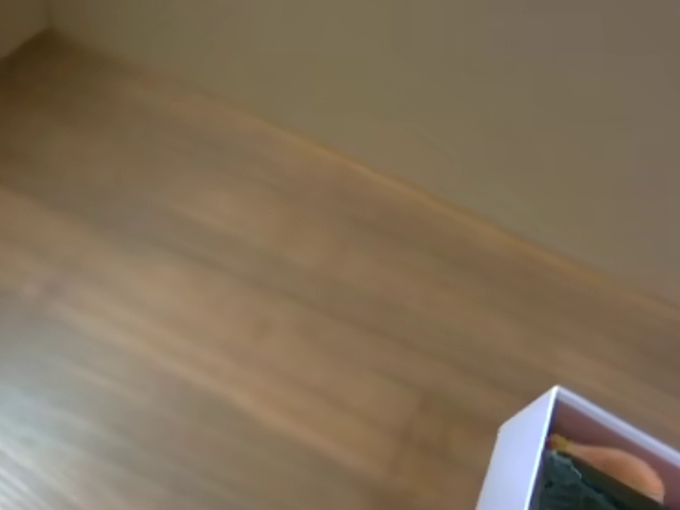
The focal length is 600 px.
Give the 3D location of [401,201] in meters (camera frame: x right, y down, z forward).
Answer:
(0.073, -0.066, 0.764)

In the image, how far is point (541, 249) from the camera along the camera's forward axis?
784 millimetres

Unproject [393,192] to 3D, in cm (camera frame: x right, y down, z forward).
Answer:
(6.5, -7.8, 77.3)

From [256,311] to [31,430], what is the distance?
238 millimetres

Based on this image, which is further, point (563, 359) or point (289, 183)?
point (289, 183)

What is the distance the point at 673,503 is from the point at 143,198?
1.942ft

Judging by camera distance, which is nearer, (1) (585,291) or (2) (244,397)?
(2) (244,397)

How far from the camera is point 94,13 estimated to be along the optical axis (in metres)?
0.75

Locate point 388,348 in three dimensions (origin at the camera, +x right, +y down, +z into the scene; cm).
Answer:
(4.7, 9.6, 61.8)

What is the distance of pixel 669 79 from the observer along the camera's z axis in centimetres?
60.7

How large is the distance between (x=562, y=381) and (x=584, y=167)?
0.767ft

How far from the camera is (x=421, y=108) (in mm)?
703

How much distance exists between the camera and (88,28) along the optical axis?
76.5 cm

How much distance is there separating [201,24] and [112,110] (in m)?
0.15

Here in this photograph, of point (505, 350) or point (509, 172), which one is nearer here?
point (505, 350)

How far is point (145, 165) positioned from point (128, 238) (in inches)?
4.55

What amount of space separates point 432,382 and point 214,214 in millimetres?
295

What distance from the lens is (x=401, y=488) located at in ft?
1.73

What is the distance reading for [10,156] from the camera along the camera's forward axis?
2.066 feet

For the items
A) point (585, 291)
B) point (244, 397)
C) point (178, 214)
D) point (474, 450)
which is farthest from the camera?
point (585, 291)

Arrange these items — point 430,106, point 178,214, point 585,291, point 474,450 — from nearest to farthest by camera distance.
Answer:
point 474,450
point 178,214
point 430,106
point 585,291

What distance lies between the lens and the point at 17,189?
60.5 cm

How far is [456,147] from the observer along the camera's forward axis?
2.379ft
